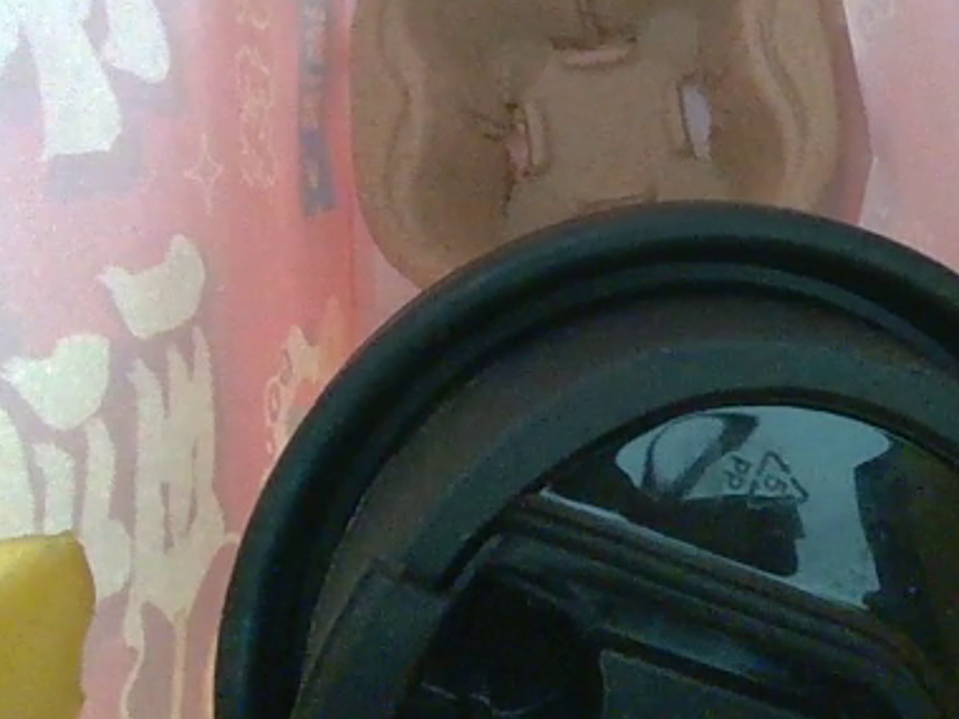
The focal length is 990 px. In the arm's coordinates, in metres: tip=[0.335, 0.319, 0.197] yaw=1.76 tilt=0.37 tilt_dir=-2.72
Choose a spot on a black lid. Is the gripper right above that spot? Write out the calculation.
Black lid: pixel (707, 515)
Going straight down, the gripper lands at: (594, 587)
Gap right in the picture ≈ 0.010 m
Gap up in the picture ≈ 0.011 m
Picture right, in the arm's axes = (cos(yaw), sin(yaw)) = (cos(1.76), sin(1.76)) = (-0.188, 0.982)
Picture up, in the arm's axes = (-sin(yaw), cos(yaw)) = (-0.982, -0.188)
Move = gap right * picture right + gap up * picture up = 0.010 * (-0.188, 0.982) + 0.011 * (-0.982, -0.188) = (-0.013, 0.008) m
Target = tip + move = (0.335, 0.319) + (-0.013, 0.008) = (0.322, 0.327) m
Length of the move = sqrt((-0.013)^2 + 0.008^2) = 0.015 m
Lined up (within 0.02 m)? 0.015 < 0.02, so yes
